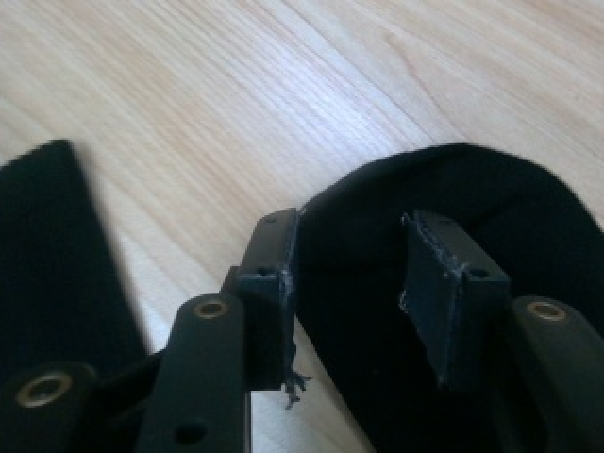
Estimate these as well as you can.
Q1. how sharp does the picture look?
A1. a bit soft and grainy

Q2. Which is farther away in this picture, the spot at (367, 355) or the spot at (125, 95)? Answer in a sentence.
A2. I'd go with the spot at (125, 95).

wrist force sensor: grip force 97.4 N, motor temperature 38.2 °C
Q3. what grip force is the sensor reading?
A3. the grip force reads 97.4 N.

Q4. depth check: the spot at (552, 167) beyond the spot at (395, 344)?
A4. yes

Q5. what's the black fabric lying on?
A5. the black fabric is lying on a light wood-look surface.

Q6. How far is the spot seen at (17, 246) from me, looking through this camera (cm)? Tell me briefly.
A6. Roughly 11.1 centimetres from the viewpoint.

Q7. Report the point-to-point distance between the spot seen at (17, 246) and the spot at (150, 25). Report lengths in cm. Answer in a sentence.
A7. They're about 9.1 centimetres apart.

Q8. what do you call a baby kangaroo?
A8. a joey

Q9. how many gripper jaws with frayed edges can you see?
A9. there are two jaws with frayed edges.

